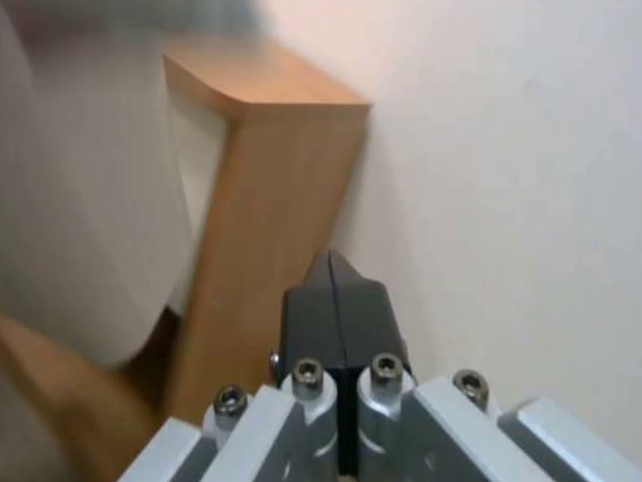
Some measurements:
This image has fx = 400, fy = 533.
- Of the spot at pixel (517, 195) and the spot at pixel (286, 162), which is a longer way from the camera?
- The spot at pixel (517, 195)
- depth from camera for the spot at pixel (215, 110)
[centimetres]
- 29.7 cm
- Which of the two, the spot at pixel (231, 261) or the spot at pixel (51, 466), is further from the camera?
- The spot at pixel (51, 466)
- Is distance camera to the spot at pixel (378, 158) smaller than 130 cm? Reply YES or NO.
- YES
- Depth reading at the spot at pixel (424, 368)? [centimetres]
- 61.0 cm
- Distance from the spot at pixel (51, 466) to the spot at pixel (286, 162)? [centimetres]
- 43.6 cm
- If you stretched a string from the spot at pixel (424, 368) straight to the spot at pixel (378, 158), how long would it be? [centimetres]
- 24.8 cm
